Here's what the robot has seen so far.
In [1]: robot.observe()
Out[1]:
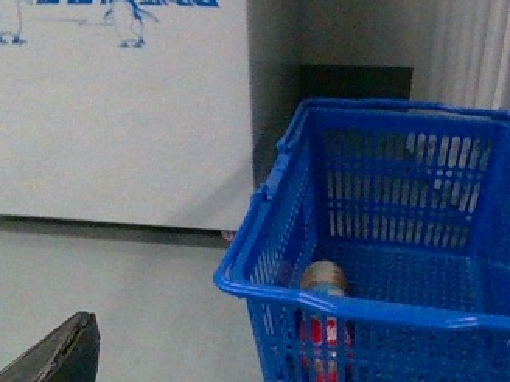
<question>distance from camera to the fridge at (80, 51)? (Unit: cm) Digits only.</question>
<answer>83.2</answer>
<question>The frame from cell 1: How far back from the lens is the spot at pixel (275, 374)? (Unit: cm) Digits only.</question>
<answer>66.8</answer>
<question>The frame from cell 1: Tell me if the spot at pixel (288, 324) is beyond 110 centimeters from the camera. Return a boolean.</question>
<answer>false</answer>
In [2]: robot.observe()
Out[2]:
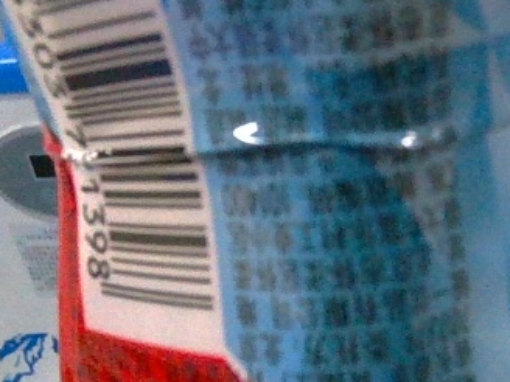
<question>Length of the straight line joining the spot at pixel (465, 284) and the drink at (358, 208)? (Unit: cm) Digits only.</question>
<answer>1.4</answer>
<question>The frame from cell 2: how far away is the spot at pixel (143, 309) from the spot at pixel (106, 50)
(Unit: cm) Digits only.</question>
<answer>2.7</answer>
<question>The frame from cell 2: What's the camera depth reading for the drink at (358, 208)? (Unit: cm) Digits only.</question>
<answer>5.9</answer>
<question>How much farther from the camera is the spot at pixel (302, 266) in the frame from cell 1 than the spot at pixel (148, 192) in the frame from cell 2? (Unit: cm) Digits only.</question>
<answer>79.2</answer>
